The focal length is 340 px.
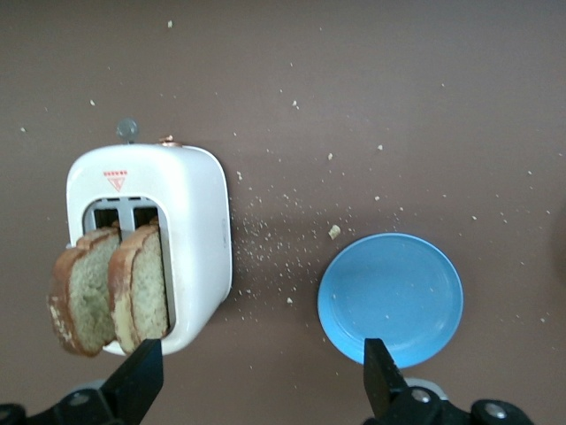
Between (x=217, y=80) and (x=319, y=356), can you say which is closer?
(x=217, y=80)

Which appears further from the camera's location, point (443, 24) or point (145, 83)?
point (145, 83)

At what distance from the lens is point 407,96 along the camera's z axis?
1.483ft

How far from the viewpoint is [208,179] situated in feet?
1.325

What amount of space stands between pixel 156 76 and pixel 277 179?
0.219 metres

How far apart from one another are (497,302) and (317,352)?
269 mm

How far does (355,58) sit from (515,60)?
0.204 meters

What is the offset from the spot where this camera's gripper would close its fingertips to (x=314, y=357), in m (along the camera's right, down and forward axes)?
(0.053, 0.151, 0.353)

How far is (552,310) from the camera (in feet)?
1.580

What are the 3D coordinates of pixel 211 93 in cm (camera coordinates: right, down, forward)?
(-10.2, -16.9, 46.8)

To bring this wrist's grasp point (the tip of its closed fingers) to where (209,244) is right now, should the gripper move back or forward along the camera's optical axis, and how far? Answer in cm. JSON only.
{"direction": "forward", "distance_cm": 22.0}

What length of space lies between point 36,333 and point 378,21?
68.7 cm

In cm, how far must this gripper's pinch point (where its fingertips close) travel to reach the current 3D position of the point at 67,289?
20.2

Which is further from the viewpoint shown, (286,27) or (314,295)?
(314,295)

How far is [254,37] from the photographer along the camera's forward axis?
0.454 m

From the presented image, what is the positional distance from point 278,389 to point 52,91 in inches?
21.64

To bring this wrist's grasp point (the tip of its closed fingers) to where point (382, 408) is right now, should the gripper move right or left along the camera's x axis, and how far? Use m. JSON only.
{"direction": "right", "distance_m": 0.043}

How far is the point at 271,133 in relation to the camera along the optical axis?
0.471 meters

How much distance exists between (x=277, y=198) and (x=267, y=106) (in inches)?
4.98

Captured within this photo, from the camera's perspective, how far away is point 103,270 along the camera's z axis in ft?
1.055

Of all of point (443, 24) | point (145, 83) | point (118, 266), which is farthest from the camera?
point (145, 83)

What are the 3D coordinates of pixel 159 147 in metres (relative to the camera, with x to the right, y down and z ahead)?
(-0.127, -0.069, 0.343)

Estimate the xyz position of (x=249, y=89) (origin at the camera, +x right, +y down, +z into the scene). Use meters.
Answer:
(-0.050, -0.172, 0.464)

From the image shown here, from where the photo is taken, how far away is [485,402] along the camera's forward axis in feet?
0.321

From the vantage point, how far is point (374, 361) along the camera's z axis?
0.128 m

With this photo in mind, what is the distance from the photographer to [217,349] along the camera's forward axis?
0.526 m

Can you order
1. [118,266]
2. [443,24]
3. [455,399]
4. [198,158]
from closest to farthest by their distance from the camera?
1. [118,266]
2. [198,158]
3. [443,24]
4. [455,399]
